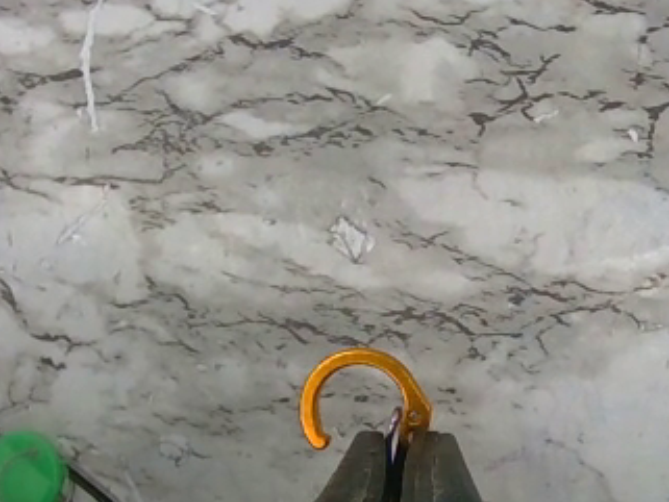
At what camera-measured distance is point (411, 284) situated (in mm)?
200

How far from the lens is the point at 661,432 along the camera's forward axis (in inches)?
7.23

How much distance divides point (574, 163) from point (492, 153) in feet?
0.065

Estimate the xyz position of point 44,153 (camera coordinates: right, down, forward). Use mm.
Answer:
(-73, -24, 224)

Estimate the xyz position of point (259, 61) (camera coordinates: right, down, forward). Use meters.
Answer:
(-0.018, -0.047, 0.215)

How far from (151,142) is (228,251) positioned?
34mm

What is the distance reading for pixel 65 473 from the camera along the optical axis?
212mm

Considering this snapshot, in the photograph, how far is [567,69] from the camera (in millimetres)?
198

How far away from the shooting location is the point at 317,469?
200 mm

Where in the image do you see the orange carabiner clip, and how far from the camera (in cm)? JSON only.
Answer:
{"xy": [367, 392], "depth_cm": 20.0}

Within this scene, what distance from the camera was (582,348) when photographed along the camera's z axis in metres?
0.190

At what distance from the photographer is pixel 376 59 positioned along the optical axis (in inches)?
8.21

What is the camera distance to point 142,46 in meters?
0.222

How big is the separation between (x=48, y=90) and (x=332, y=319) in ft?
0.310

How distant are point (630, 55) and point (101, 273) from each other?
0.142 m

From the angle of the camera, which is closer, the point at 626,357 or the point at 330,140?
the point at 626,357
